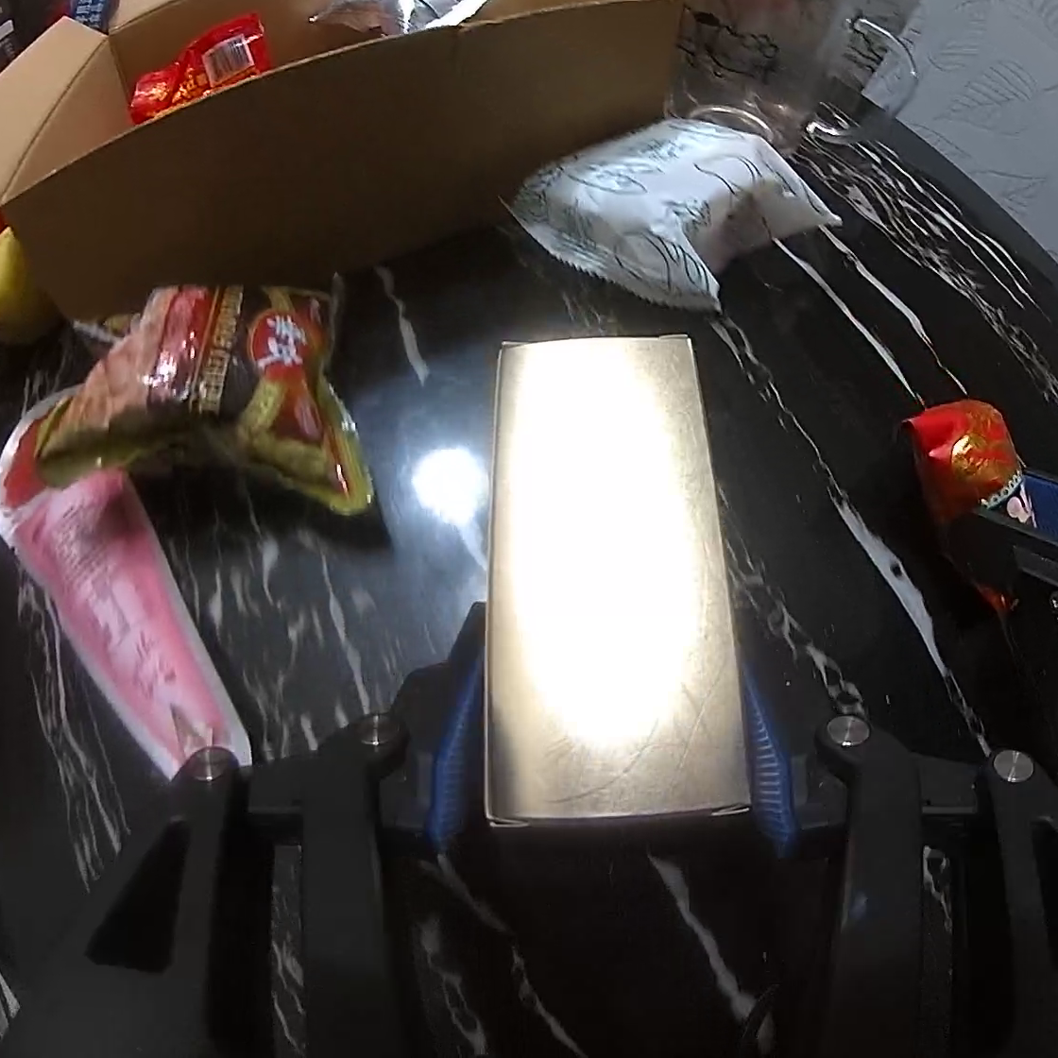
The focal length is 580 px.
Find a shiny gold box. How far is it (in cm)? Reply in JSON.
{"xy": [615, 714], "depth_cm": 8.8}
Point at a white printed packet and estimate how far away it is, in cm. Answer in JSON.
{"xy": [652, 211], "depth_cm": 15.2}
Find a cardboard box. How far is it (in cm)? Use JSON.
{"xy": [348, 156], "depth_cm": 14.2}
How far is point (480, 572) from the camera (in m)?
0.139
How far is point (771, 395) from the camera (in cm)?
17.6
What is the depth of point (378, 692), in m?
0.122
